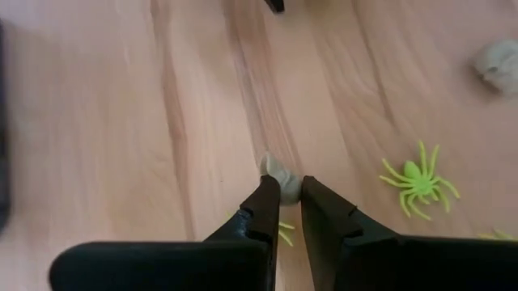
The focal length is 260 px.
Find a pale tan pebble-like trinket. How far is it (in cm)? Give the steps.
Pixel: (495, 65)
Endpoints: (495, 43), (495, 87)
Apparent size = 87 − 43 = 44 px
Physical size ≈ 1.9 cm
Depth = focal length × physical size / apparent size = 260 × 1.9 / 44 = 11.2 cm
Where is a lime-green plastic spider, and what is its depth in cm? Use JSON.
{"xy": [418, 179], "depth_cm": 11.0}
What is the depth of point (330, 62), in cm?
13.3
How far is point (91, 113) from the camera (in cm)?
16.7
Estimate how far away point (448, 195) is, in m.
0.112
